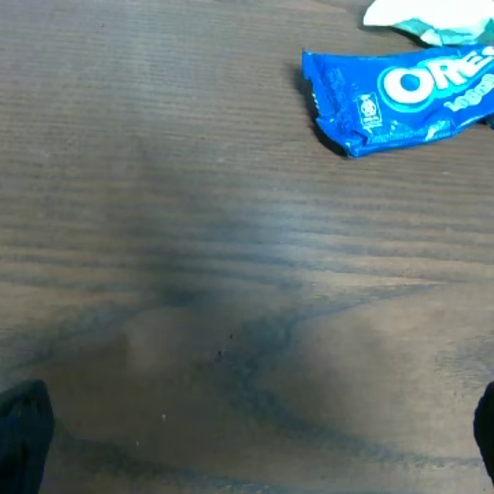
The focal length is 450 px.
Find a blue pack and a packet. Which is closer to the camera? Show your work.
Blue pack: pixel (402, 100), depth ~ 21.7 cm
Packet: pixel (452, 22), depth ~ 25.3 cm
Compare the depths: 21.7 < 25.3
Answer: blue pack
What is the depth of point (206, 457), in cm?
15.9
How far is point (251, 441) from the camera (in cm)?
16.4
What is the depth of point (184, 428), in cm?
16.1
